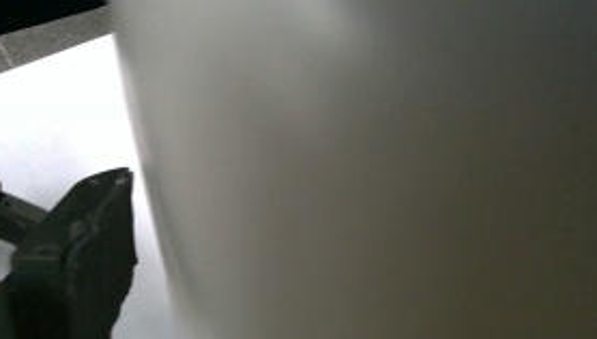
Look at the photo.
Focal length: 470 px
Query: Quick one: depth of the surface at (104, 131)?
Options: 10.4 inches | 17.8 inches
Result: 10.4 inches
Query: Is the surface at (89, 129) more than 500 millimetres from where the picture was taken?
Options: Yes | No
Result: No
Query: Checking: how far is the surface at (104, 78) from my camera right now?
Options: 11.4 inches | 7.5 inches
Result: 11.4 inches
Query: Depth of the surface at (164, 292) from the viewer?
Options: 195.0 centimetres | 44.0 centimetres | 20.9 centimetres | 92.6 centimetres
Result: 20.9 centimetres
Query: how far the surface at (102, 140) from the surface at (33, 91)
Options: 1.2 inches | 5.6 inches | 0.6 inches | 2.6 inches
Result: 2.6 inches
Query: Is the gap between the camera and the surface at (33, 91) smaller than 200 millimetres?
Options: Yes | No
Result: No
